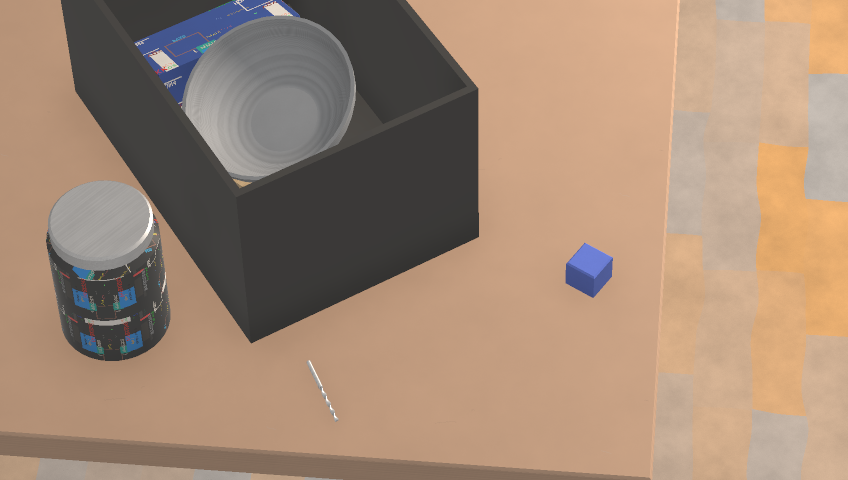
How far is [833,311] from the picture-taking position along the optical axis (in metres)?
3.216

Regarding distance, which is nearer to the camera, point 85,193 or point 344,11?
point 85,193

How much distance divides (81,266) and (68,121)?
268 millimetres

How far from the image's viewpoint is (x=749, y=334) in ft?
10.489

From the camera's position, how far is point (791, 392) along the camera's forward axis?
10.319ft

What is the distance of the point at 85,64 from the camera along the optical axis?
2.264 meters

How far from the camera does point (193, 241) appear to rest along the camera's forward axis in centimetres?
219.1

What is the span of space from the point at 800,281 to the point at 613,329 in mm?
1112

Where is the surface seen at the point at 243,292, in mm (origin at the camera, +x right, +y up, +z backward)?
(-133, -39, -2122)

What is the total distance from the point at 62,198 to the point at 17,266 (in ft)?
0.452

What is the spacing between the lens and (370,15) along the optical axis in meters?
2.219

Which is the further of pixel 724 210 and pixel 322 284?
pixel 724 210

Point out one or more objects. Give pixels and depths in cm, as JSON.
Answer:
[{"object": "block", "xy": [589, 270], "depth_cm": 217.1}, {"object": "jar", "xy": [108, 270], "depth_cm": 207.4}]

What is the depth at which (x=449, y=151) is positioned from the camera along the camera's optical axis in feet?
6.987

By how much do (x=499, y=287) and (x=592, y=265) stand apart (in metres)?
0.075

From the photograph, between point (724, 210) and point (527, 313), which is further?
point (724, 210)

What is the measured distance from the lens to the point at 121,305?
6.890 ft

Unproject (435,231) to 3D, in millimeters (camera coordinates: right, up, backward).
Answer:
(9, 6, -2191)
